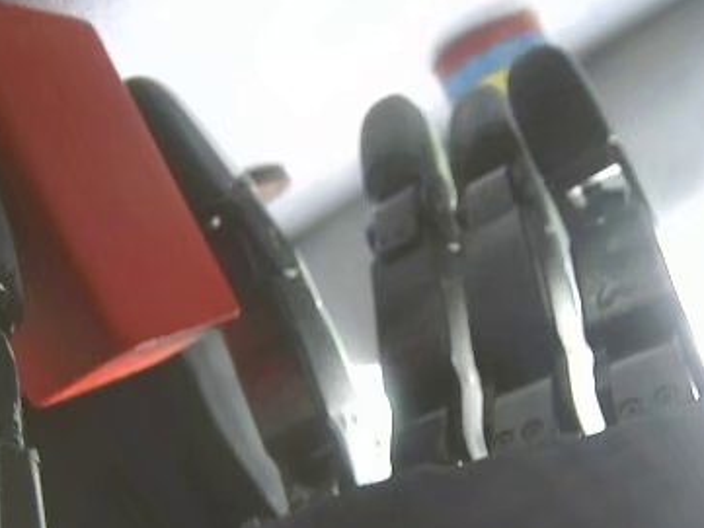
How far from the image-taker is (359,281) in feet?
1.52

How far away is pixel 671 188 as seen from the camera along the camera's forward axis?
330 mm

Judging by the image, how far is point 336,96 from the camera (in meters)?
0.24

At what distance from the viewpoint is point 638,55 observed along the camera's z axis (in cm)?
34.1

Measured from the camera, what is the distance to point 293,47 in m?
0.19

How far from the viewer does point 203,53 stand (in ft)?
0.56

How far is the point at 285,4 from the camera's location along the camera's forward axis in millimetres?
164

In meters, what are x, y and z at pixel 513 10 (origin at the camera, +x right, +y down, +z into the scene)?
(0.058, -0.089, 0.241)

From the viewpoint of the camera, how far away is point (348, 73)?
8.87 inches

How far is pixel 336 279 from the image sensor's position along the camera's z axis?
480mm

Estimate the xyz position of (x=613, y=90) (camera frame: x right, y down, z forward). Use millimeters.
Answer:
(139, -91, 349)
